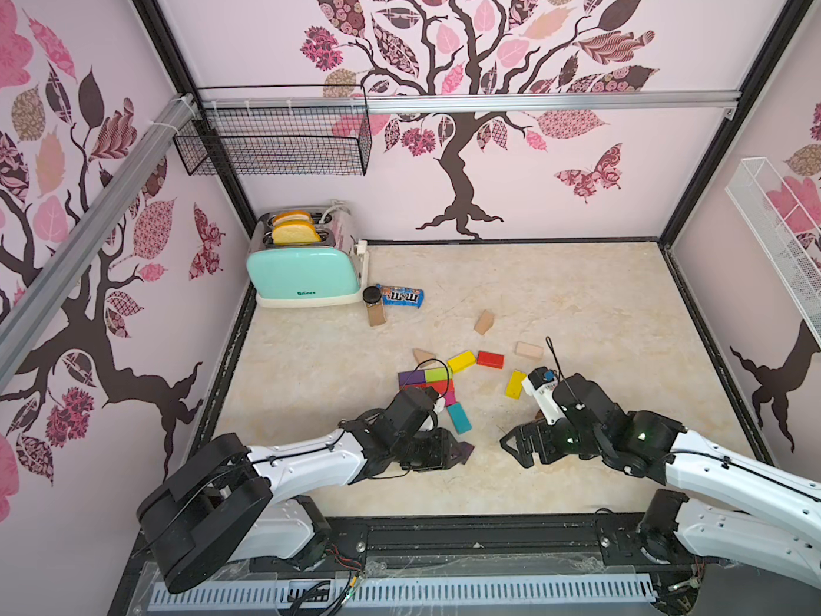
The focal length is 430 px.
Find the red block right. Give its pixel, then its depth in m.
(486, 359), 0.985 m
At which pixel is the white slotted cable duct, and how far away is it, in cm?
(635, 585), 71.6 cm
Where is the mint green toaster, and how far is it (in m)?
(302, 256), 0.976 m
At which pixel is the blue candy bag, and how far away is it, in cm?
(395, 295), 110.0 cm
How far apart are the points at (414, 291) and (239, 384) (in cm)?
45.8
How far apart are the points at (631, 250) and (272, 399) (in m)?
1.01
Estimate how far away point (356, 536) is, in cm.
75.8
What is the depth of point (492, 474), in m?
0.83
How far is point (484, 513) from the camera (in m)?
0.79
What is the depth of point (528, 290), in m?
1.12
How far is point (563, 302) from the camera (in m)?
1.10
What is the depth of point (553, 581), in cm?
72.1
